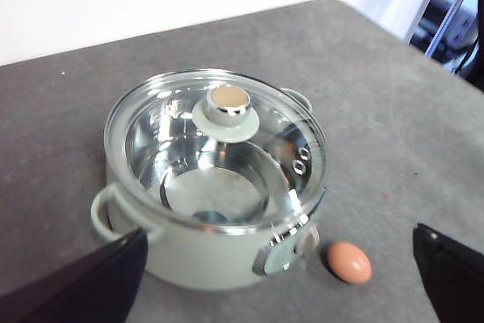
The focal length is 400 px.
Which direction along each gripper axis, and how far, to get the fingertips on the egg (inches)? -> right: 3.3 in, down: 8.6 in, forward: 11.7 in
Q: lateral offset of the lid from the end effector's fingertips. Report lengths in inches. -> left: 2.3 in
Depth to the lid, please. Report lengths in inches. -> 15.6 in
